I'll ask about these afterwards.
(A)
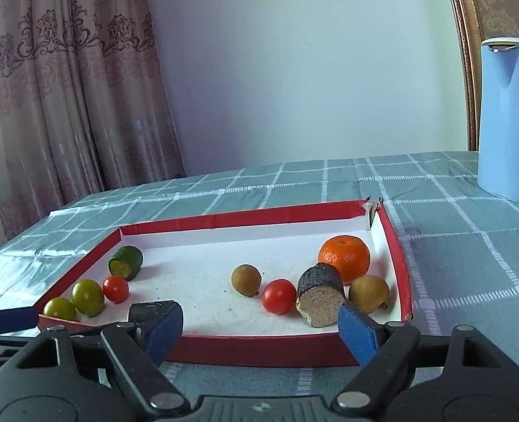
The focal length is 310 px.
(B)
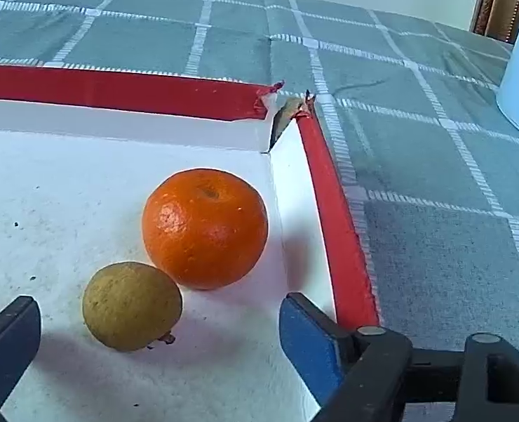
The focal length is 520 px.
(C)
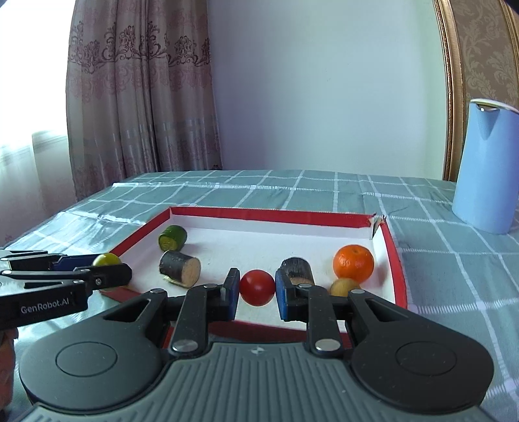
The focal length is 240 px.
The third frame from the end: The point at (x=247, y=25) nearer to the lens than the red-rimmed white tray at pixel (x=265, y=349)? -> no
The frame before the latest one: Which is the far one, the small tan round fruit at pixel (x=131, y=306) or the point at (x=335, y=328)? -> the small tan round fruit at pixel (x=131, y=306)
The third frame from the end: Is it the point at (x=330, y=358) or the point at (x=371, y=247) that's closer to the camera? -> the point at (x=330, y=358)
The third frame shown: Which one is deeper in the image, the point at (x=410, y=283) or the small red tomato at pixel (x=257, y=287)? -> the point at (x=410, y=283)
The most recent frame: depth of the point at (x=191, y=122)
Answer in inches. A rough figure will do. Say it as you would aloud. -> forty-nine inches
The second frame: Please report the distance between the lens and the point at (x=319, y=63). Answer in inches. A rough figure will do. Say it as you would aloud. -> fifteen inches
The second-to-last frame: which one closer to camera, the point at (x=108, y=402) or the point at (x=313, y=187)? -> the point at (x=108, y=402)
